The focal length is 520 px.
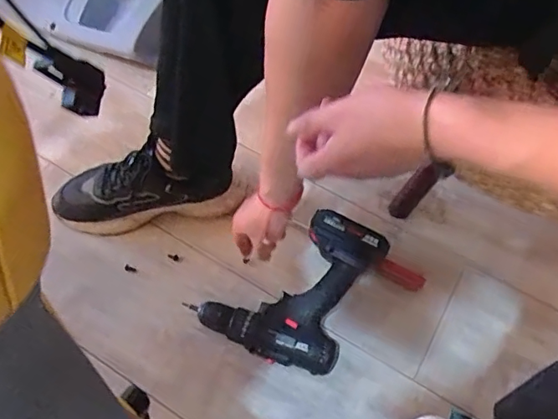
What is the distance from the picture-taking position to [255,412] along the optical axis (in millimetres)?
635

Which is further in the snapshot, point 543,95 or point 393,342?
point 393,342

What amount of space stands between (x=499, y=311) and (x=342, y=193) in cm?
27.2

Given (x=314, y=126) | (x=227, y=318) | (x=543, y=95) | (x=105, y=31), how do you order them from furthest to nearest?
(x=105, y=31) > (x=227, y=318) > (x=543, y=95) > (x=314, y=126)

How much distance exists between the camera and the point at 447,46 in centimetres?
56.5

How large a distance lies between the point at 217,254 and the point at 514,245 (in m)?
0.44

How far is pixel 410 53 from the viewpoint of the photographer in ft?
2.00

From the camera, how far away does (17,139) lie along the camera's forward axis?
163 millimetres

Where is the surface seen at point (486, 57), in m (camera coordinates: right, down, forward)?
(0.212, -0.156, 0.543)

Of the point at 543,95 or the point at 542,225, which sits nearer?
the point at 543,95

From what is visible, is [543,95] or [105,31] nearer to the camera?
[543,95]

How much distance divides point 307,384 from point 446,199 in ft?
1.22

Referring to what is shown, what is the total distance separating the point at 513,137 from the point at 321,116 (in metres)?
0.13

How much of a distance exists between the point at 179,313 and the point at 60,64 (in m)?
0.43

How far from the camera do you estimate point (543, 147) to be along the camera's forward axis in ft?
0.90

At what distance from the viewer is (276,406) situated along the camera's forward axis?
2.094 feet

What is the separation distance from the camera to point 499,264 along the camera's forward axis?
30.47 inches

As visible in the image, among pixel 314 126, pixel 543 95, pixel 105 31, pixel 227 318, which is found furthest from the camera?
pixel 105 31

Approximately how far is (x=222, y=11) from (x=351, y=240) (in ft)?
1.13

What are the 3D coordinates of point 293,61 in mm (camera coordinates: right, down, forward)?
(13, -133, 468)

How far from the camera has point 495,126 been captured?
291mm

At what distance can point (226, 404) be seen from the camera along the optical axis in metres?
0.64

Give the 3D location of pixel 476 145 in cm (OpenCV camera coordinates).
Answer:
(11.1, -3.6, 29.8)
